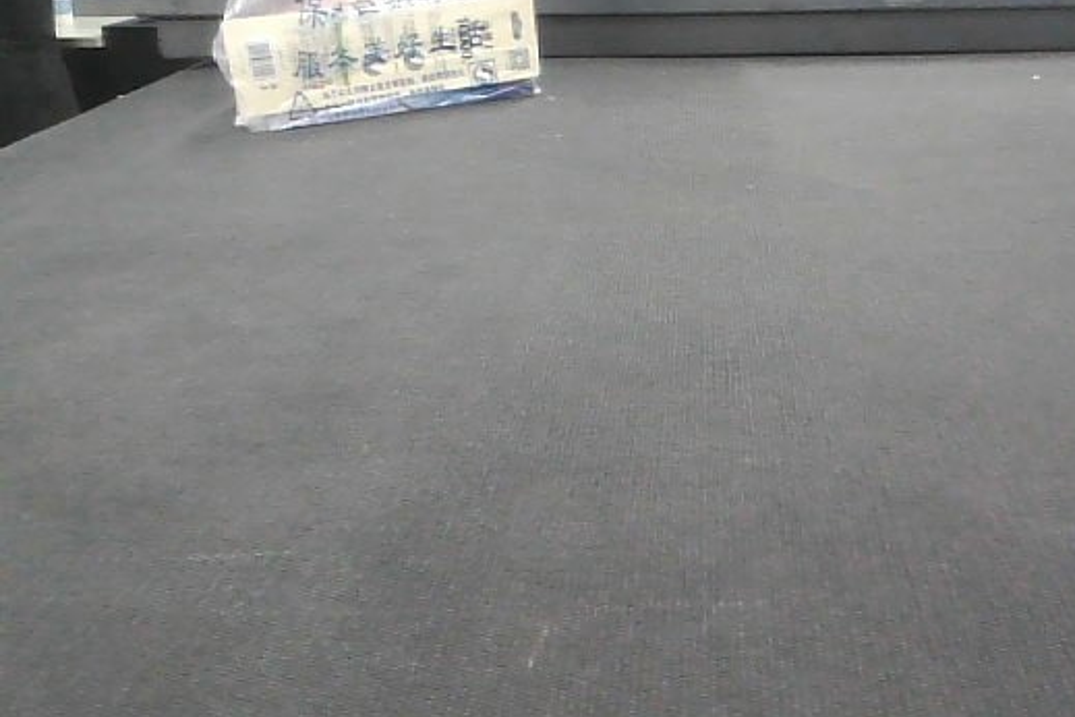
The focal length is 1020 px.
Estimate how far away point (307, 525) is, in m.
0.31
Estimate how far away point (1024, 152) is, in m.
0.68
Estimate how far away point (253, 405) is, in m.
0.38
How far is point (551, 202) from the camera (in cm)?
60.4
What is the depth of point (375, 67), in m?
0.79
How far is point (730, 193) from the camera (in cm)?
61.6
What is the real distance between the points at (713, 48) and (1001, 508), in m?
0.74
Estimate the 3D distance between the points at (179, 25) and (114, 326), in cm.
68.4
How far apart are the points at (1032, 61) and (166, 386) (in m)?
0.81
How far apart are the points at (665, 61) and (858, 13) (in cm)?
18.8
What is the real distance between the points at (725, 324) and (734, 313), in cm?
1.1
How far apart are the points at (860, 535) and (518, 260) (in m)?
0.27
